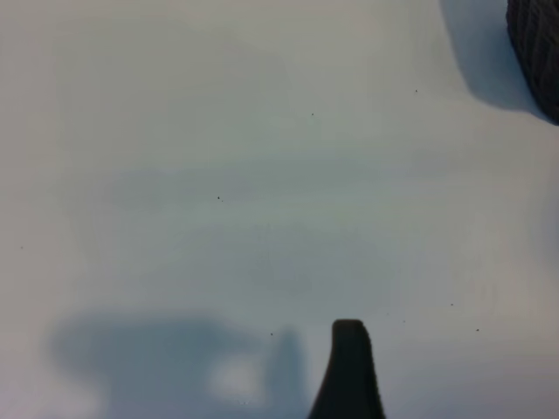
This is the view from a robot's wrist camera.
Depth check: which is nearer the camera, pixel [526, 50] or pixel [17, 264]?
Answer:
Pixel [17, 264].
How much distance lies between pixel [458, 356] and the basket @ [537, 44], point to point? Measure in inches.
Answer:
Approximately 8.7 inches.
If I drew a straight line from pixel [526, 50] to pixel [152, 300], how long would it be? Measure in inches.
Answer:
Approximately 12.5 inches.
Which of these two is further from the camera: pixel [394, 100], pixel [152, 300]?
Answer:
Pixel [394, 100].
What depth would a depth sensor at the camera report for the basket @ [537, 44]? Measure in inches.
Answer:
Approximately 12.5 inches.
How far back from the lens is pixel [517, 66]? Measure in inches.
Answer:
Approximately 14.3 inches.
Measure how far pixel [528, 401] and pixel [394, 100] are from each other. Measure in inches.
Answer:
Approximately 8.6 inches.
